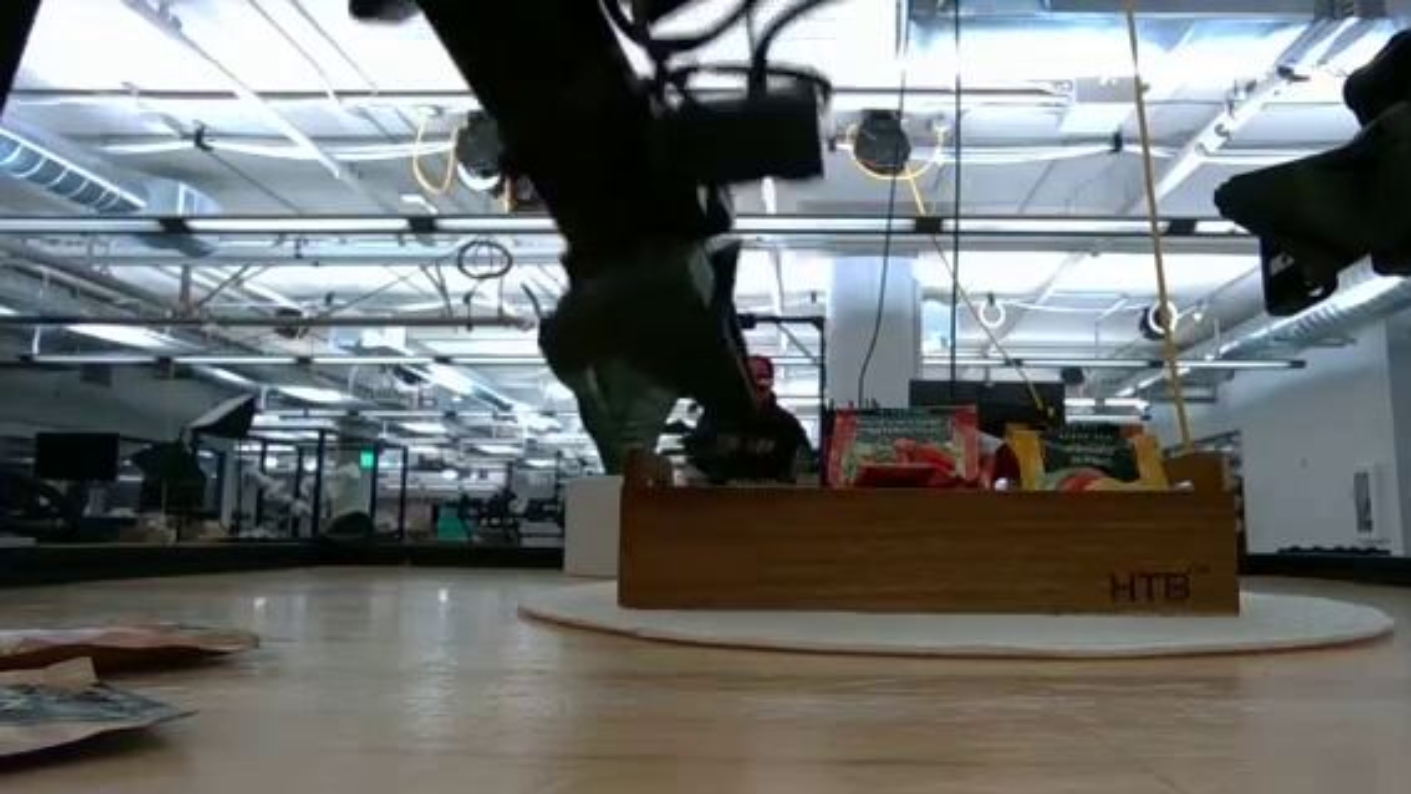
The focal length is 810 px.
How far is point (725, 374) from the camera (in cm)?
33.2
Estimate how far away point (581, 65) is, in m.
0.288
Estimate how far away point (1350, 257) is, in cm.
38.0
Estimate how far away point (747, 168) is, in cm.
29.6
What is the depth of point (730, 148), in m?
0.292
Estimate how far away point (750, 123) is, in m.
0.289
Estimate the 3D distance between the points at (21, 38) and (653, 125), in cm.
34.1
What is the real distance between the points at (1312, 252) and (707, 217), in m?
0.292
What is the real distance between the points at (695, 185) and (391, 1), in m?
0.117
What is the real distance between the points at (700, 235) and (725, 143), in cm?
4.5
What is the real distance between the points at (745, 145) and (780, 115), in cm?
1.6
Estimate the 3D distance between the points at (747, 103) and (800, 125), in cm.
2.0
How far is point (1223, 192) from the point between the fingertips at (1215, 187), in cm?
0.6
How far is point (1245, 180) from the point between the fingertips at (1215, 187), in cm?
1.2
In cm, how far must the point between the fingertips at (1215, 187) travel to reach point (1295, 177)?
3.2
